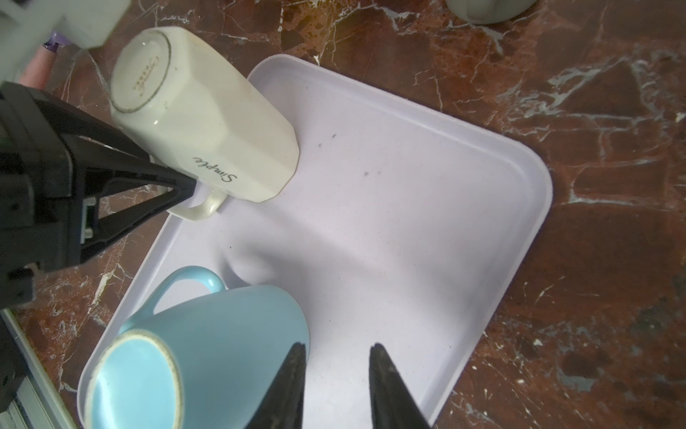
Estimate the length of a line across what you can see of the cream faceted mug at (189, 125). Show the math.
Actual size ≈ 7.7 cm
Edges: (147, 152), (252, 86)
Size in pixels = √((252 - 147)² + (152 - 86)²) = 124 px
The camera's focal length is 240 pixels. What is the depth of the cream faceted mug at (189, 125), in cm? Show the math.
Distance = focal length · actual size / size in pixels = 240 · 7.7 / 124 = 14.9 cm
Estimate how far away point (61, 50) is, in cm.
38.9
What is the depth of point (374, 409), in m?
0.08
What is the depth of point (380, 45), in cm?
22.0
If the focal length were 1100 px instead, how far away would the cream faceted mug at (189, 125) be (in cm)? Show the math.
Distance = focal length · actual size / size in pixels = 1100 · 7.7 / 124 = 68.3 cm
